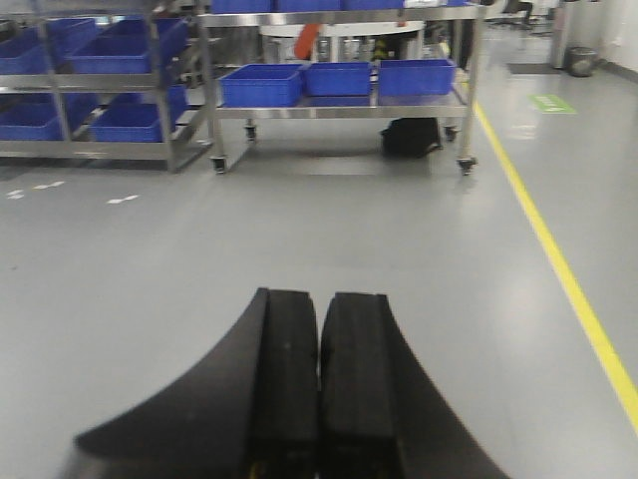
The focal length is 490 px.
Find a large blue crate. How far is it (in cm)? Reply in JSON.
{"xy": [326, 79], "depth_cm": 291.3}
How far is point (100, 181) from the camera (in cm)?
284.3
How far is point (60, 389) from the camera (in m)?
1.342
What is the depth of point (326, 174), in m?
2.806
